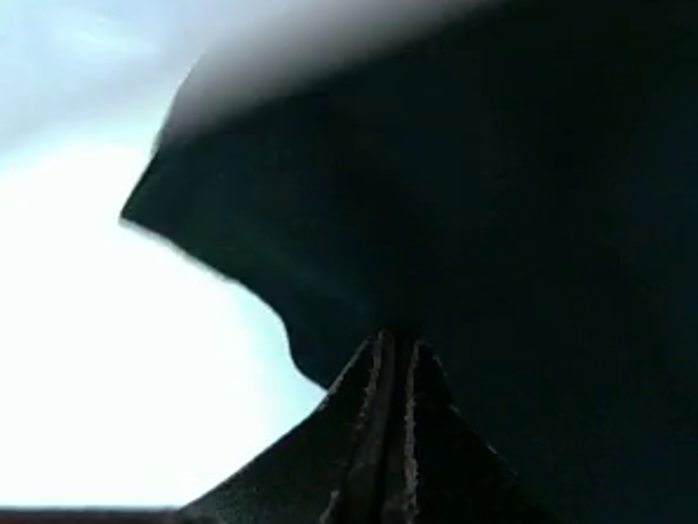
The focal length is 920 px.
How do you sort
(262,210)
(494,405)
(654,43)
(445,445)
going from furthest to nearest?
1. (494,405)
2. (262,210)
3. (654,43)
4. (445,445)

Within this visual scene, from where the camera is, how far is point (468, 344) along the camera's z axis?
7.20 inches

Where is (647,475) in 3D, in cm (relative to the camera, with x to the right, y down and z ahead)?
(6.7, 4.8, 20.1)

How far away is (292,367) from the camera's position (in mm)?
194

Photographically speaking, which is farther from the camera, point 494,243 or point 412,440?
point 494,243

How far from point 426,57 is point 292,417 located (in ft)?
0.289

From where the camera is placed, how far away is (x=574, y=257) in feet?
0.557

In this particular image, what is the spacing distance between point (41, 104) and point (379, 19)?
0.063 meters

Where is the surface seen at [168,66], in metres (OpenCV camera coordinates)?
(-0.031, -0.034, 0.161)

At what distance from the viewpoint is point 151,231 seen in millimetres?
177

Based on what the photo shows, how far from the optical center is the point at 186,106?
165 millimetres

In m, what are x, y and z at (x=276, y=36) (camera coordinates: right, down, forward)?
(-0.012, -0.038, 0.156)

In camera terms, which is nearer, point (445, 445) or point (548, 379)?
point (445, 445)

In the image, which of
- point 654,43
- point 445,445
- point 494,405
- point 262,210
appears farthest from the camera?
point 494,405

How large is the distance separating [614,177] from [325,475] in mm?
93

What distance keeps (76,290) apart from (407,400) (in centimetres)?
9.9

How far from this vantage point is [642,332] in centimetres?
17.9

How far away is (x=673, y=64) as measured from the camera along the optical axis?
0.147 m

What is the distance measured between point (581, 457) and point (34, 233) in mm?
123

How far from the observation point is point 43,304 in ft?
0.631

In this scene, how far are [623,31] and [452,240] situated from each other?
4.8 centimetres

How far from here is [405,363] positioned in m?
0.131

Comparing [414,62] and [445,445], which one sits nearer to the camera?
[445,445]
